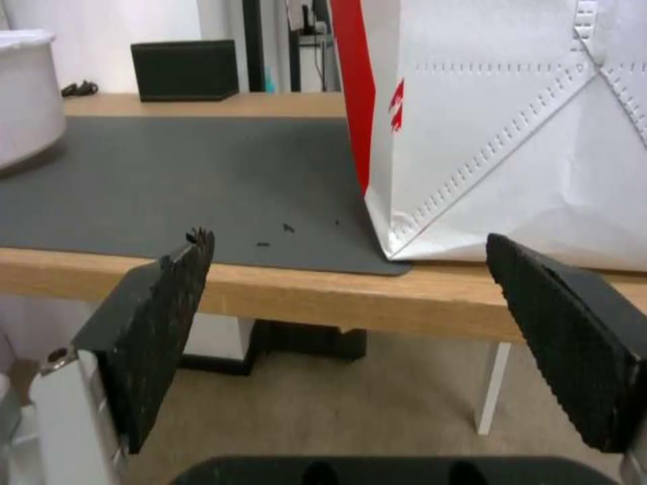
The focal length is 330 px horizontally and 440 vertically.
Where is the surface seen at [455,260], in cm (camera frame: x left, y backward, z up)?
(-10.0, -24.9, -1.0)

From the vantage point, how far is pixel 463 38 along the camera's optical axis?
0.636 feet

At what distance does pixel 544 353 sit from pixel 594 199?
0.543 ft

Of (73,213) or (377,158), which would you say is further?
(73,213)

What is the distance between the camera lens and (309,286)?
240 mm

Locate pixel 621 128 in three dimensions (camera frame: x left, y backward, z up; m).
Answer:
(-0.179, -0.195, 0.052)

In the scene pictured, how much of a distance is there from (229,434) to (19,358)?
1.001 meters

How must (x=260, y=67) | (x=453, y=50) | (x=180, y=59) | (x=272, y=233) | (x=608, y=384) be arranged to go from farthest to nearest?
(x=260, y=67)
(x=180, y=59)
(x=272, y=233)
(x=453, y=50)
(x=608, y=384)

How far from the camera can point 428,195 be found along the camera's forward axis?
22.6 centimetres

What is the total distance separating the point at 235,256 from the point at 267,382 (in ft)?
3.491

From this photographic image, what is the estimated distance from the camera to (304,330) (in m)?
1.312

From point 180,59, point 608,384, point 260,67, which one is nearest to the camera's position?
point 608,384

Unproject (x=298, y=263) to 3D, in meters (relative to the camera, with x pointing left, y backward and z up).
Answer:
(0.021, -0.261, -0.012)

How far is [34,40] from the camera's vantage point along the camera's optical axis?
0.392 meters

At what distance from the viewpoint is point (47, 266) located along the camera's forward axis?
28.0 centimetres

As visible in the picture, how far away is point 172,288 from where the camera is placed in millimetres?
95

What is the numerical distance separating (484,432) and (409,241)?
107.5cm

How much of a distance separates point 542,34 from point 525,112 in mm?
33

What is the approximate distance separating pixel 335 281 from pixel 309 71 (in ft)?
5.739

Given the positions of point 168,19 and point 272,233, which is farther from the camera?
point 168,19

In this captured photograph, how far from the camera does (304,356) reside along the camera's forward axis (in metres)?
1.339

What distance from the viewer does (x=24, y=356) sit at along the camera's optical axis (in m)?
1.358

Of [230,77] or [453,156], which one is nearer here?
[453,156]
